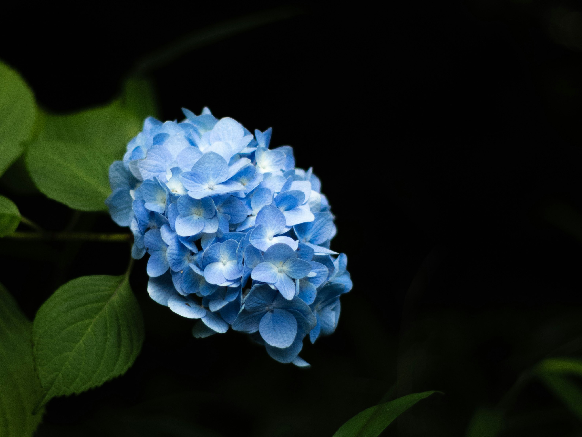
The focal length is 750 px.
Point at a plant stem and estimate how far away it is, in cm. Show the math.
Pixel: (68, 236)
Edge pixels: (1, 235), (129, 237)
Size in the image = sqrt((129 - 1)^2 + (237 - 235)^2) = 128 px
Actual size: about 7.0 cm
Distance = focal length * actual size / size in the image = 750 * 7.0 / 128 = 41.0 cm
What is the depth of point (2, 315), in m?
0.42
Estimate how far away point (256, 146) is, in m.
0.39
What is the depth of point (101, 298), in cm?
38.9
